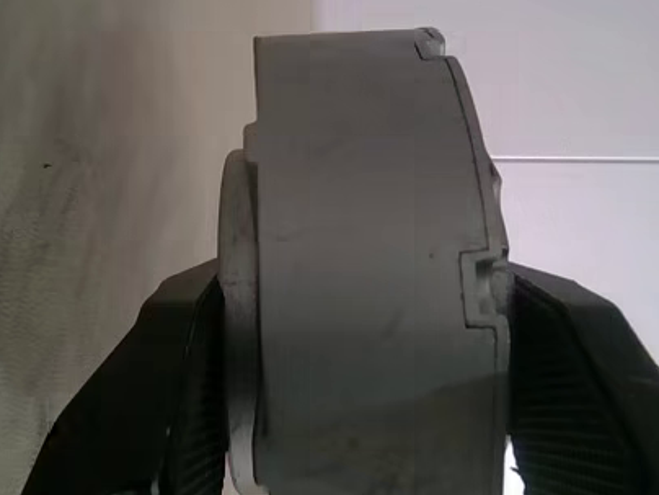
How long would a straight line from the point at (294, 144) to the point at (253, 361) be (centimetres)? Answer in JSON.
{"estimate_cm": 2.9}
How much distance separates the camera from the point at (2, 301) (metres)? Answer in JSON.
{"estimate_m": 0.108}
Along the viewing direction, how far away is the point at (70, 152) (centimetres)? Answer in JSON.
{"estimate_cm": 13.5}
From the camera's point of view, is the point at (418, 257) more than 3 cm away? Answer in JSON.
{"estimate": true}
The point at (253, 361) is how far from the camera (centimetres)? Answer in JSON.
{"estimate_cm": 8.1}
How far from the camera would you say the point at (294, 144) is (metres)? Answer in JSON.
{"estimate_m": 0.087}
